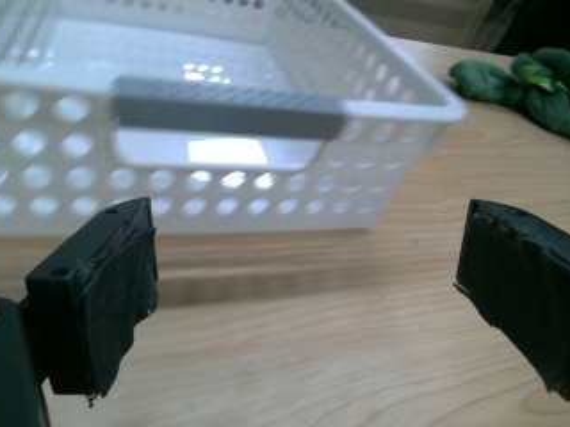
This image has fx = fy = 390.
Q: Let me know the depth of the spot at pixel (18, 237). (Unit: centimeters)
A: Around 15.9 centimeters
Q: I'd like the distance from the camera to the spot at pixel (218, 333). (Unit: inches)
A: Around 6.1 inches
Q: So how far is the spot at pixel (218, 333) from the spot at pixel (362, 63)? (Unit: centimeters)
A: Around 18.3 centimeters
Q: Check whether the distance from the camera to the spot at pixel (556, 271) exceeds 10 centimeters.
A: No
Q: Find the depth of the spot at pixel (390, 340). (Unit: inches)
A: Around 6.9 inches
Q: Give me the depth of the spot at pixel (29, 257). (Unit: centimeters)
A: Around 15.4 centimeters
